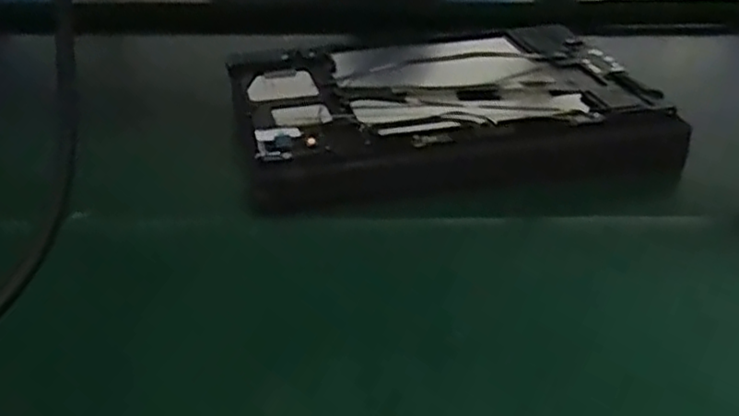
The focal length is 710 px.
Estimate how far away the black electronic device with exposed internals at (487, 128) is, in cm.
42.9
